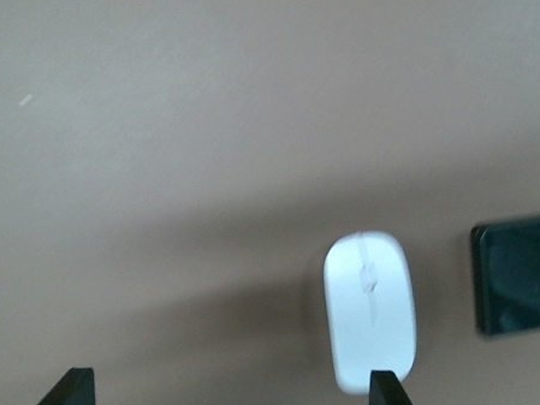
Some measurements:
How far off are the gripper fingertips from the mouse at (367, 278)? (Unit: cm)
roughly 16.8 cm
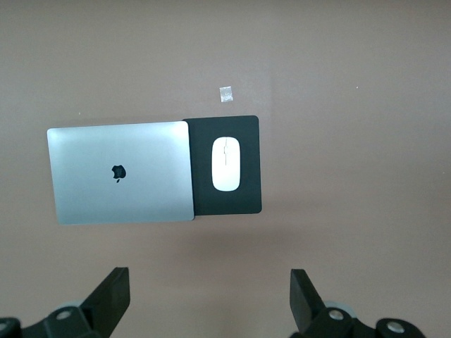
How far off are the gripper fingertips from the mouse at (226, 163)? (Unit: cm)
roughly 41.6 cm
